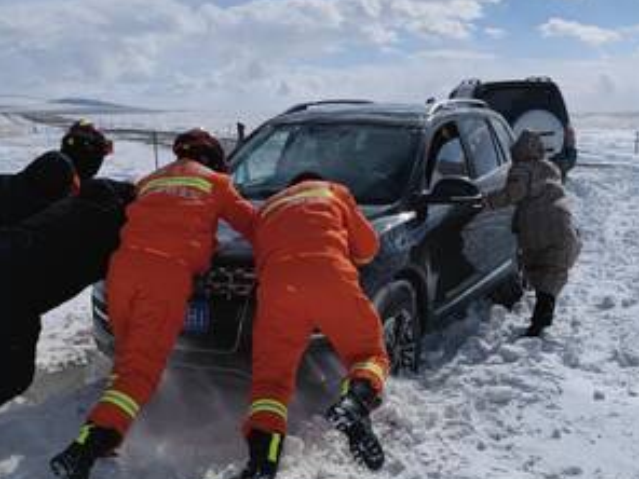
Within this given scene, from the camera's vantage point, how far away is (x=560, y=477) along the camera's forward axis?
13.3ft

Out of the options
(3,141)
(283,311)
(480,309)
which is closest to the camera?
(283,311)

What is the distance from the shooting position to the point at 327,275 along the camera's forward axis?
417cm

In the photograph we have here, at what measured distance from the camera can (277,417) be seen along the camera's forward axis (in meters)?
3.94

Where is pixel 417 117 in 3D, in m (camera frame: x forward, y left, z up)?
(6.31, -0.70, 0.88)

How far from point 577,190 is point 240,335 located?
1358cm

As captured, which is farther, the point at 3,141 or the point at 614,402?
the point at 3,141

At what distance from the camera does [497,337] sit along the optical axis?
20.7 feet

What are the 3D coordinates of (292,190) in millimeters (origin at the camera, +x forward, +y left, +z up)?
(4549, 140, 251)

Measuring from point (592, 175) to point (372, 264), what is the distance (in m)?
16.7

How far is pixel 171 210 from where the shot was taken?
14.4 feet

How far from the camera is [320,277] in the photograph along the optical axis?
13.6 feet

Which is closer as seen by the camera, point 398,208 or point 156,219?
point 156,219

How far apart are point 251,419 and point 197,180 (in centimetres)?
129

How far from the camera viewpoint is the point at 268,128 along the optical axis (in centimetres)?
654

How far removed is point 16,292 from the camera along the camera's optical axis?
4205 mm

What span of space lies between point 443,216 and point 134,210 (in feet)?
7.34

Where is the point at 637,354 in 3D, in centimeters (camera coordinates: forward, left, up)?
(583, -211, -76)

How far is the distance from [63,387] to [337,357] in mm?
1873

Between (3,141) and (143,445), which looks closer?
(143,445)

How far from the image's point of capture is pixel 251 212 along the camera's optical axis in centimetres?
462

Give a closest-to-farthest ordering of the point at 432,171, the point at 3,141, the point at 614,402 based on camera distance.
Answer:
the point at 614,402
the point at 432,171
the point at 3,141

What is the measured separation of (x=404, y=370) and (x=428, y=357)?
0.59 metres
